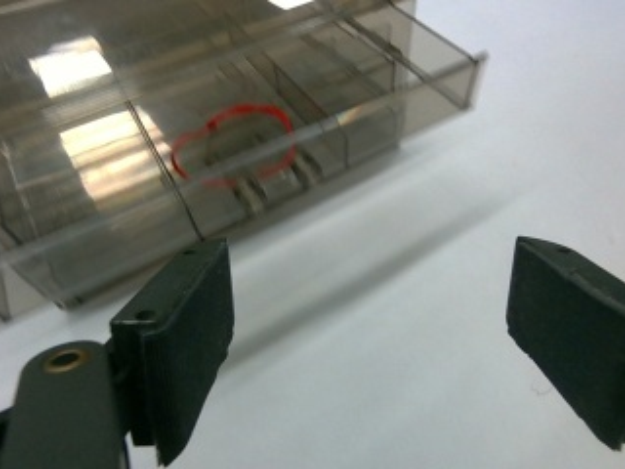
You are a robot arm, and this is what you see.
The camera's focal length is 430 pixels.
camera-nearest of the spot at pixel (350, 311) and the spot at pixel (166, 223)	The spot at pixel (166, 223)
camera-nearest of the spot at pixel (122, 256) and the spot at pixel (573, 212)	The spot at pixel (122, 256)
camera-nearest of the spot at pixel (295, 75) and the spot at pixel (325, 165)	The spot at pixel (325, 165)
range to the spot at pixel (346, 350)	21.5 centimeters
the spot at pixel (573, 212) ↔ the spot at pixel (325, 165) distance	17.7 centimeters
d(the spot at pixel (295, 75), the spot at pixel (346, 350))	15.0 centimeters
